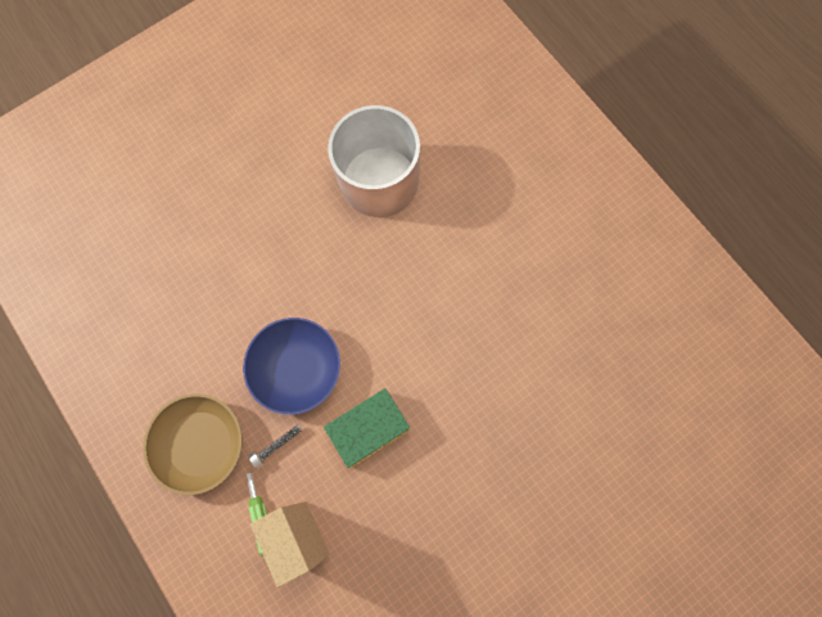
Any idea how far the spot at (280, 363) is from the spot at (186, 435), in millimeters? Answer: Approximately 157 mm.
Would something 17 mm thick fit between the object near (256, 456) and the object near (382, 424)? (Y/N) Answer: Y.
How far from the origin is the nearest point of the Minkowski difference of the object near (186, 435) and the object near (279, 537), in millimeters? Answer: Approximately 80 mm.
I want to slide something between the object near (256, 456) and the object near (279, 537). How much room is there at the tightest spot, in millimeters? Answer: Approximately 66 mm.
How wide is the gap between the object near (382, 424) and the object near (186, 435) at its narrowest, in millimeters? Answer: Approximately 110 mm.
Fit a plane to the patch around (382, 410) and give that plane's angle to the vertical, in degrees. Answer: Approximately 90°.
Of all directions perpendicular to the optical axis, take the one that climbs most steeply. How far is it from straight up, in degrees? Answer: Approximately 76°.
